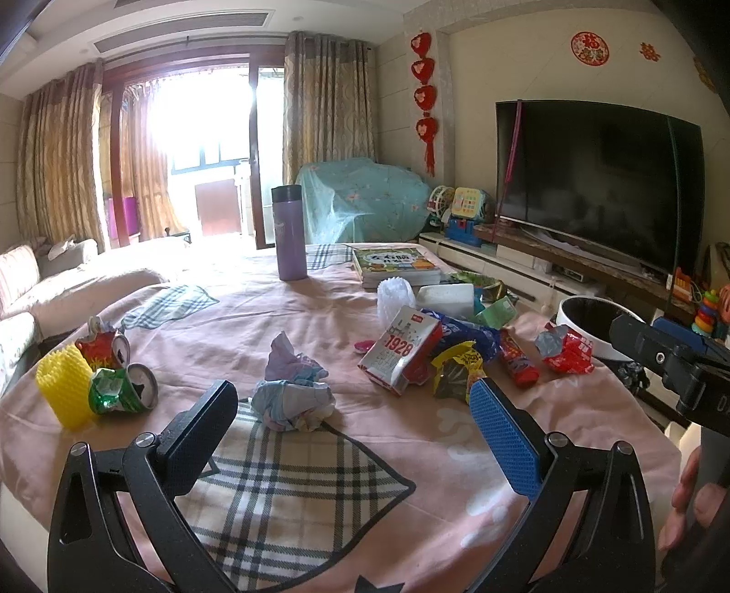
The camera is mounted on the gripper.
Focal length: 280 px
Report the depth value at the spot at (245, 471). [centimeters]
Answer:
18.9 centimeters
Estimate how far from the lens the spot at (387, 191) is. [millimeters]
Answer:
1875 millimeters
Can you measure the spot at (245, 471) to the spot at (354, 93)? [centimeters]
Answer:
298.9 centimeters
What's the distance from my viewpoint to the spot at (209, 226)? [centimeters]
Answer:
337.7 centimeters
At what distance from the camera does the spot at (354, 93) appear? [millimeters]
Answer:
2235 millimeters
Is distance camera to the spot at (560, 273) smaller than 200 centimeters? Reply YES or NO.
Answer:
YES
